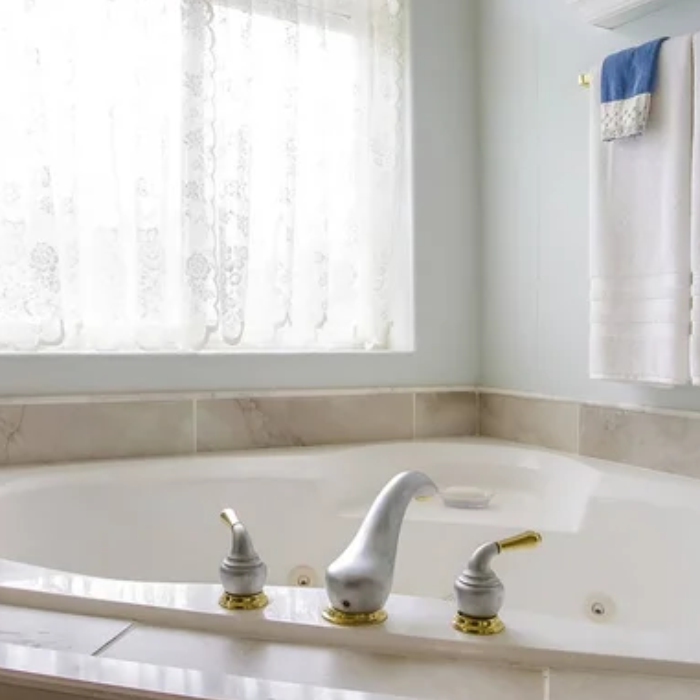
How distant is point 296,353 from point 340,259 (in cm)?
30

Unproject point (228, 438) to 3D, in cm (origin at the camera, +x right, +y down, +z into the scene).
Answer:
(-30, 22, 210)

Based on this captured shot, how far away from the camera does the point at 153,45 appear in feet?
6.59

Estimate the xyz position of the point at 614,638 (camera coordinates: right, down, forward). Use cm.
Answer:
(27, 29, 85)

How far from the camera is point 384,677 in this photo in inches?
32.0

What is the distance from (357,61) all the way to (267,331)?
2.63 feet

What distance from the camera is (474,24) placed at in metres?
2.42

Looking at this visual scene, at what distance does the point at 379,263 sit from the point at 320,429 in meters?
0.50

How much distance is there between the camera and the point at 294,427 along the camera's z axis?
2172mm

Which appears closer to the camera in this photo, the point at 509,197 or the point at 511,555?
the point at 511,555

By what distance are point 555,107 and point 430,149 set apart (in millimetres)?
399

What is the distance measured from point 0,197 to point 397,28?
118 cm

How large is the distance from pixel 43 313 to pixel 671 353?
1.38m

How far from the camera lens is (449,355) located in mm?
2410

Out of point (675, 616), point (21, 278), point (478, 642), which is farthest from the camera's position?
point (21, 278)

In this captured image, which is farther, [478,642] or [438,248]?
[438,248]

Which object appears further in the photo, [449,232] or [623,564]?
[449,232]

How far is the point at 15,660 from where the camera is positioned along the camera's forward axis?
2.70 feet

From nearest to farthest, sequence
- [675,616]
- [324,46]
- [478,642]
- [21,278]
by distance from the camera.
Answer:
[478,642]
[675,616]
[21,278]
[324,46]

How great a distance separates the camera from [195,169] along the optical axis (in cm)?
205

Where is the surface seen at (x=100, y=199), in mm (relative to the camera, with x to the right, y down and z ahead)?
(-588, -358, 1976)

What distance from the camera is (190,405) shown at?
6.73ft

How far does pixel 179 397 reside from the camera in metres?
2.05
